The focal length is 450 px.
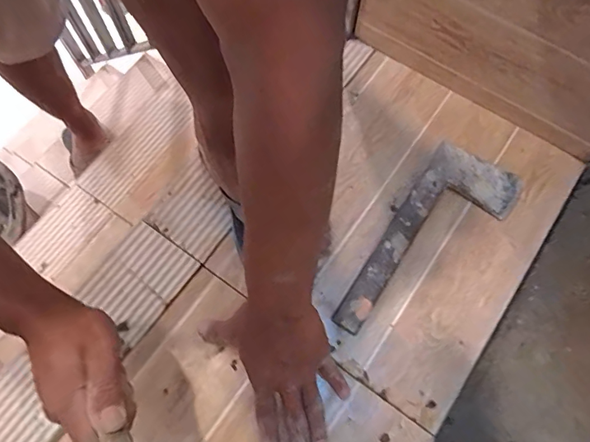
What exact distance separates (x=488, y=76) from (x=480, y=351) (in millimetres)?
341

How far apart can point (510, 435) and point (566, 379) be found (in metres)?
0.097

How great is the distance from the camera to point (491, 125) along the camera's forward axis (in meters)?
0.614

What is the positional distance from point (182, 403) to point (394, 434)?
0.761 ft

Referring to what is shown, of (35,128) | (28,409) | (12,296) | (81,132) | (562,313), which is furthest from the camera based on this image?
(35,128)

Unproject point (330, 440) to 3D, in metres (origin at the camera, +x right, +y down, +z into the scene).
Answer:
(0.038, 0.234, 0.478)

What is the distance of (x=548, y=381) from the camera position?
1.747ft

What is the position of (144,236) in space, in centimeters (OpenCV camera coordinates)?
(-18.7, 1.9, 55.8)

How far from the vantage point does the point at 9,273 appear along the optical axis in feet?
1.200

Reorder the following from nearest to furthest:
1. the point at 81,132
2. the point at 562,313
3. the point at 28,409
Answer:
1. the point at 28,409
2. the point at 562,313
3. the point at 81,132

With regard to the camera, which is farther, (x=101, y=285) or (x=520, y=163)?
(x=520, y=163)

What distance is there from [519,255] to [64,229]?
2.389ft

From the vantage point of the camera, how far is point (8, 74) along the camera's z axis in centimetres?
80.9

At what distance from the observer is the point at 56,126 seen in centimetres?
211.4

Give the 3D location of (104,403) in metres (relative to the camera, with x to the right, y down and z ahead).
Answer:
(-0.142, 0.136, 0.334)

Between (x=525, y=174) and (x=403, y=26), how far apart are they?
0.818 feet

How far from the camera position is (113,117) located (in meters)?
1.136

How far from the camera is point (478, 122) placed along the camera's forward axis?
0.618 m

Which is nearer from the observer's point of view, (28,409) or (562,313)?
(28,409)

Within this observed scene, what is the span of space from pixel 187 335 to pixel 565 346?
45.2cm

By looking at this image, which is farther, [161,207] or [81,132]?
[81,132]

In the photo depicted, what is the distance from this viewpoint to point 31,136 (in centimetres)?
206.0

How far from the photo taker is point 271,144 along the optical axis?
30.0 cm
